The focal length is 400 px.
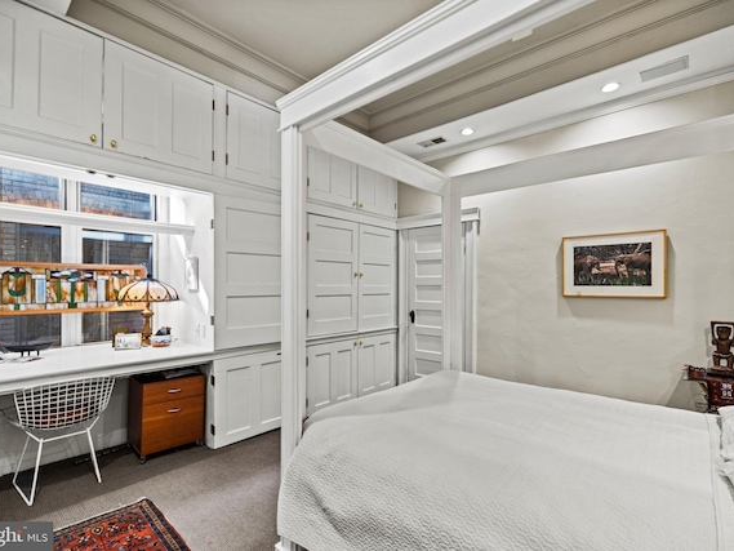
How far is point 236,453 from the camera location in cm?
297

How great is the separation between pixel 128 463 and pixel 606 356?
3570 millimetres

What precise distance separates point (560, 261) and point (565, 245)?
13 centimetres

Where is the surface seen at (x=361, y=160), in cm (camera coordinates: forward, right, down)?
(216, -3, -63)

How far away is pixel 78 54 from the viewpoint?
238 cm

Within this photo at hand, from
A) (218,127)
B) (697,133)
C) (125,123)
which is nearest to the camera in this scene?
(697,133)

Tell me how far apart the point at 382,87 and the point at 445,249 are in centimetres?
157

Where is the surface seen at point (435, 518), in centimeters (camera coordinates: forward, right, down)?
(125, 22, 77)

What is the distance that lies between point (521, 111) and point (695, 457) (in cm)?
259

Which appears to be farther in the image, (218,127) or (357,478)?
(218,127)

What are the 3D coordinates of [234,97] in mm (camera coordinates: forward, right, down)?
(3139, -1045, -1401)

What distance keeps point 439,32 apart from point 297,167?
0.85 metres

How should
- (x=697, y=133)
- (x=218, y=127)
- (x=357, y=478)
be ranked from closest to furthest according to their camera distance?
(x=357, y=478)
(x=697, y=133)
(x=218, y=127)

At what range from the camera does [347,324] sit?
12.9ft

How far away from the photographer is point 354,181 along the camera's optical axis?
3973 millimetres

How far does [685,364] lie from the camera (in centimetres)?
267

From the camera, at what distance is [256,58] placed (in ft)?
11.1

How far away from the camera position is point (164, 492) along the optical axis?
7.93 feet

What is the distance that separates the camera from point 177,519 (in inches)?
84.5

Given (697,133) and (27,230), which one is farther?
(27,230)

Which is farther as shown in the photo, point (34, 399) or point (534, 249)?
point (534, 249)

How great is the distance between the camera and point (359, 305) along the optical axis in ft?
13.2

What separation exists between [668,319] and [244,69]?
12.5 feet
